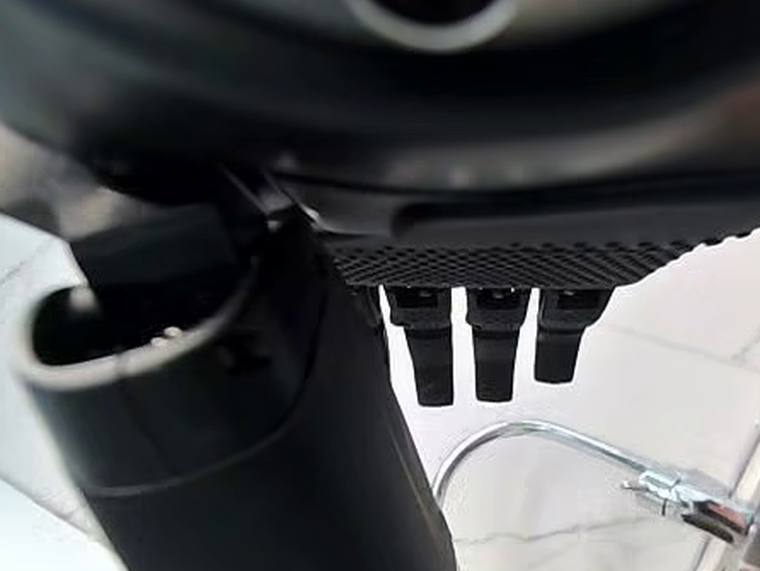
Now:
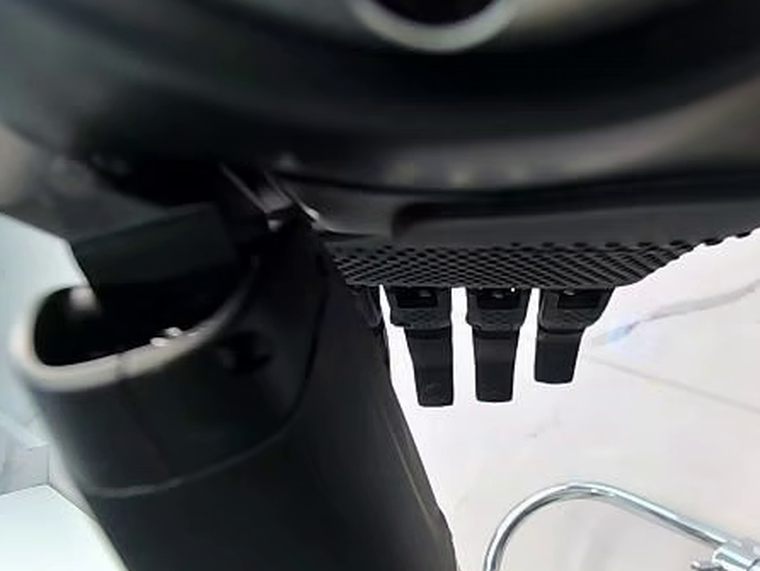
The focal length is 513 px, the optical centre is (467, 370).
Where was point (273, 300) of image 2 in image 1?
on the gripper
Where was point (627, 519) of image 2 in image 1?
[566, 456]
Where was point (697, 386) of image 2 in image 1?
[631, 326]
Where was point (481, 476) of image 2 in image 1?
[426, 422]
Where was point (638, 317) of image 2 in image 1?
hidden
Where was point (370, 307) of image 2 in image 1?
on the gripper
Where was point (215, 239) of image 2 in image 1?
on the gripper
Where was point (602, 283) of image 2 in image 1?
on the gripper
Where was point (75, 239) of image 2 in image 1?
on the gripper
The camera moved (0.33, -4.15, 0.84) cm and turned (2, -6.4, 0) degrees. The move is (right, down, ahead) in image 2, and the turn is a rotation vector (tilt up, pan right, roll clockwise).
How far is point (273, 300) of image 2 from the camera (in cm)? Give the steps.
Same point in image 1: it moves with the camera, so can't triangulate
Estimated depth ≈ 5.2 cm
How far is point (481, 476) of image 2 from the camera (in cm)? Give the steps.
Same point in image 1: (426, 422)
Lens distortion: small
Without the rotation = (426, 422) rotated by (-2, 6.4, 0) degrees = (483, 440)
Parallax in y = 440 - 476 = -36 px
Pixels from centre = 440 - 370 = 70 px
Depth = (focal length · move down - pixels from centre · move ahead) / parallax = (513 · (-4.15) - 70 · 0.84) / (-36) = (-2128.95 - 58.8) / (-36) = -2187.75 / (-36) = 60.8 cm
